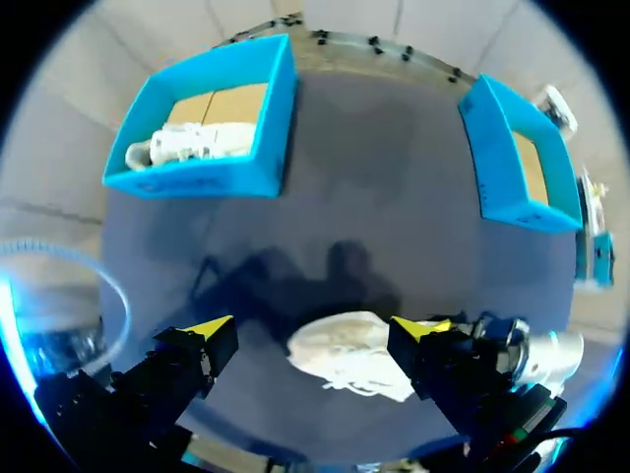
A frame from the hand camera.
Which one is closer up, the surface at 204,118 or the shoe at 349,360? the shoe at 349,360
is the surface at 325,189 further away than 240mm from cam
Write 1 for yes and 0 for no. 1
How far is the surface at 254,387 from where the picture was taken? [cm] 32.8cm
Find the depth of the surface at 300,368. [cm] 26.9cm
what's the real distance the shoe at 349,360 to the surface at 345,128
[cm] 39.5cm
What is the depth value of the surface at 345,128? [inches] 14.1in
